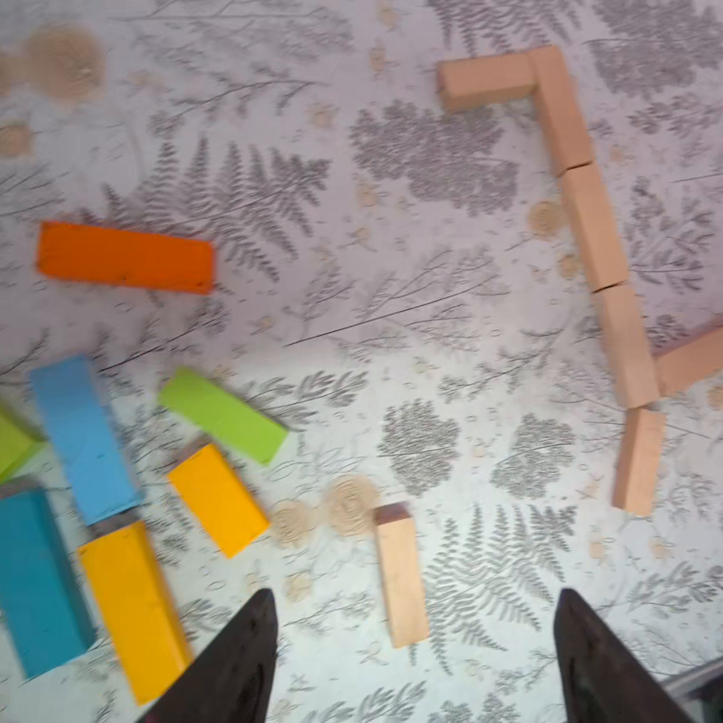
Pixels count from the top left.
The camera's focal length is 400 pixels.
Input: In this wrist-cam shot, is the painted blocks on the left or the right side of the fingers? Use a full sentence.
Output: Horizontally, the painted blocks are offset from the gripper to the left.
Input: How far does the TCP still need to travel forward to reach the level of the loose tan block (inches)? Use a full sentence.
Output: The forward offset of the loose tan block from the gripper's fingertips along the approach axis is 4.6 in.
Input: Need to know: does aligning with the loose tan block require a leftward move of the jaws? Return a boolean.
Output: true
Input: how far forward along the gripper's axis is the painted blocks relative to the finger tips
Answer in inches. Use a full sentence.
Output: For the fingertips to be even with the painted blocks, the arm must advance 4.7 in.
